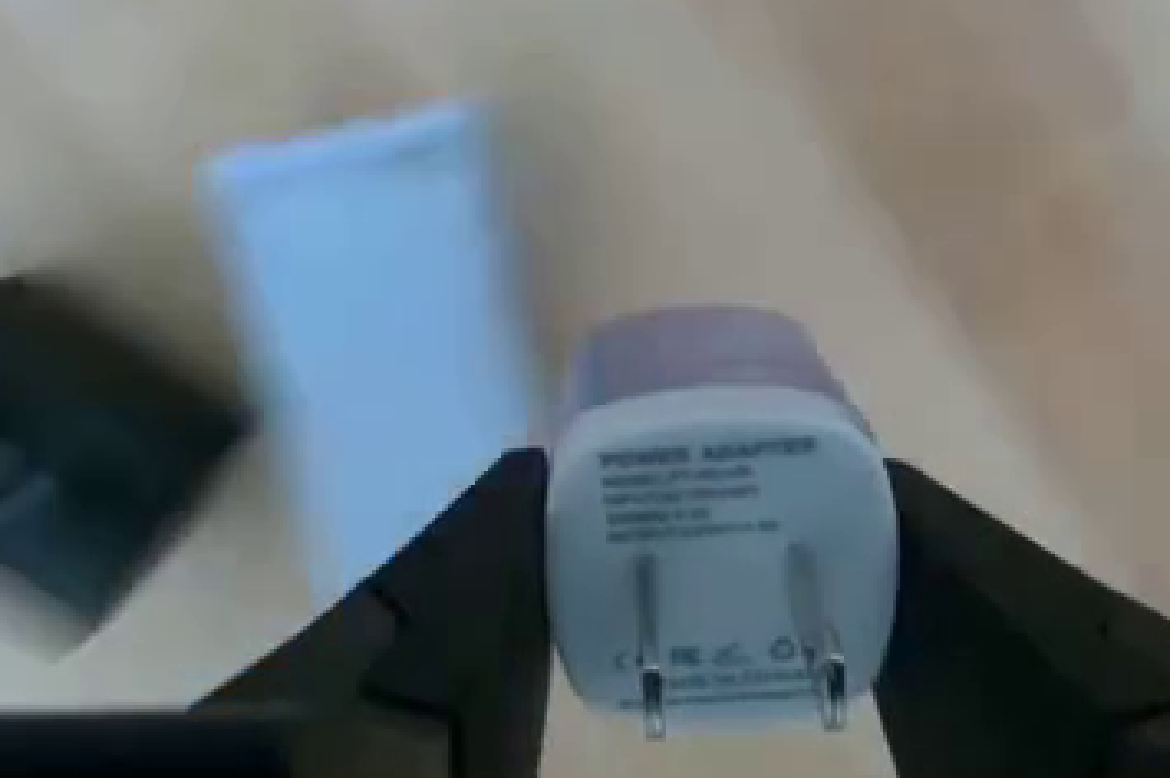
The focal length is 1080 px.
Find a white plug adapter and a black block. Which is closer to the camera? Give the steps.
White plug adapter: at (723, 555), depth ≈ 8.9 cm
Black block: at (31, 453), depth ≈ 13.5 cm
Comparison: 8.9 < 13.5
Answer: white plug adapter
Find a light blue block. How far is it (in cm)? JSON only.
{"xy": [380, 331], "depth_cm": 14.3}
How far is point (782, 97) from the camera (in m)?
0.148
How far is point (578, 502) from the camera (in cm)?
8.8
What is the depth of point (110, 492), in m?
0.138
